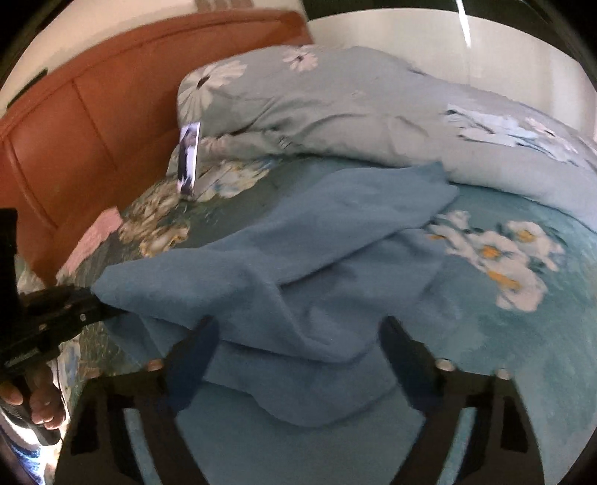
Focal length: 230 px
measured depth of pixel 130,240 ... 39.0 cm
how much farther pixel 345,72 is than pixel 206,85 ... 18.3 cm
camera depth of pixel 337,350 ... 14.9 cm
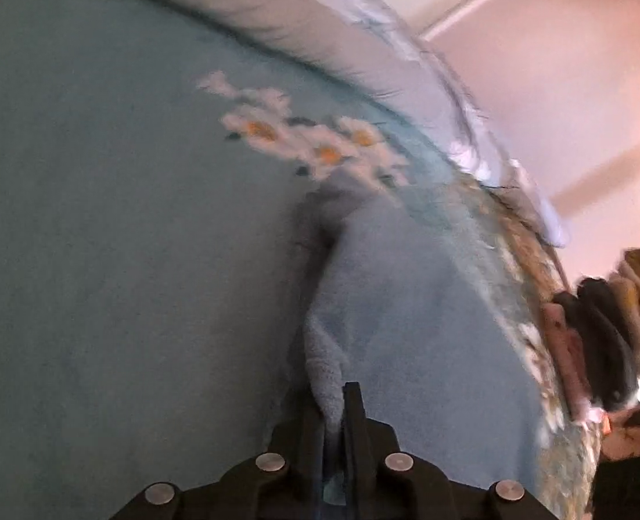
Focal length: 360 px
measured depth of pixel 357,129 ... 32.7 cm
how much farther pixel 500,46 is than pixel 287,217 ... 221.5 cm
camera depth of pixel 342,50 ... 32.6 cm
